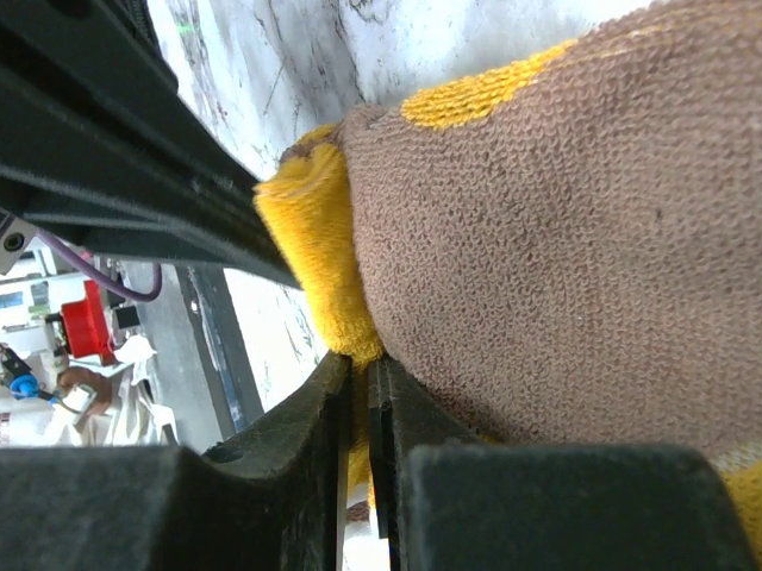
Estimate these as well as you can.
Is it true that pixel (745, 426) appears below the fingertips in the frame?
yes
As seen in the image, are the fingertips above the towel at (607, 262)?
no
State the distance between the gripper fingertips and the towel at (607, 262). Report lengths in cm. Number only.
8.7
